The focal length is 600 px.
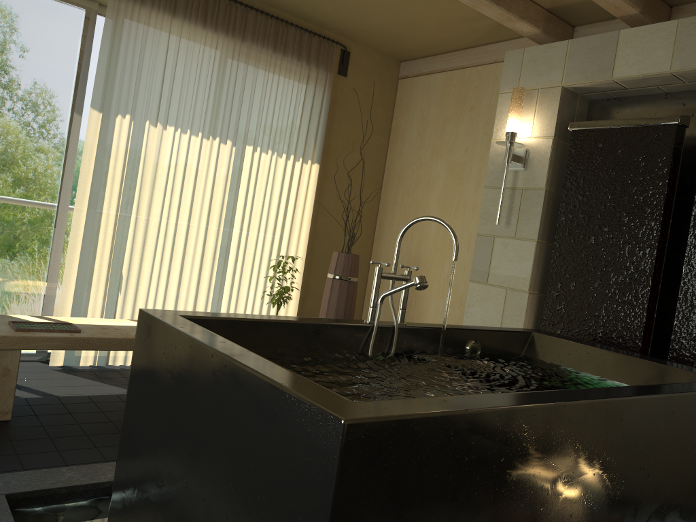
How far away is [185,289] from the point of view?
13.8 ft

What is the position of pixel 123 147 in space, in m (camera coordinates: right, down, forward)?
(-1.43, -0.67, 3.84)

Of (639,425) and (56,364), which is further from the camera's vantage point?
(56,364)

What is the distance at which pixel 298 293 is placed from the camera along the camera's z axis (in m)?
4.77

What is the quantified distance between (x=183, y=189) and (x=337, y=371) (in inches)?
99.4

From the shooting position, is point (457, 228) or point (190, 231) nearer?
point (190, 231)

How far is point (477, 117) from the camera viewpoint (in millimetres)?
4460

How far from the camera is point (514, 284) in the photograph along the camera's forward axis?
144 inches

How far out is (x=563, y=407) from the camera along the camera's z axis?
1.47 m

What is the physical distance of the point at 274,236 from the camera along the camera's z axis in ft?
15.0

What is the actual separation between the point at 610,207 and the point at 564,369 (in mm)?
1038

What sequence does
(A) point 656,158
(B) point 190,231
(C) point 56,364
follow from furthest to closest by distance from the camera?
(B) point 190,231
(C) point 56,364
(A) point 656,158

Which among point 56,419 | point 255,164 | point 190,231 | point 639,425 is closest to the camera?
point 639,425

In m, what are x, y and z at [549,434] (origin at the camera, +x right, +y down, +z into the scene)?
(0.48, 0.44, 1.45)

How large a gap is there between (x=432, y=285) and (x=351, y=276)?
816mm

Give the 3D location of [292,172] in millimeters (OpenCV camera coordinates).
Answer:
(-423, -608, 4605)

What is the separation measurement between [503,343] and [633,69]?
1.65m

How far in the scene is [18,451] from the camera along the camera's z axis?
247 cm

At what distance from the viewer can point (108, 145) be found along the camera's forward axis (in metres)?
3.78

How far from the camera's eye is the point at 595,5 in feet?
11.7

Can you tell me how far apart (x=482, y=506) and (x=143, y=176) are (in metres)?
3.24

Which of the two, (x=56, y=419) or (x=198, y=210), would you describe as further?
(x=198, y=210)

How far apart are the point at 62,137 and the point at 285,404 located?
3255 millimetres
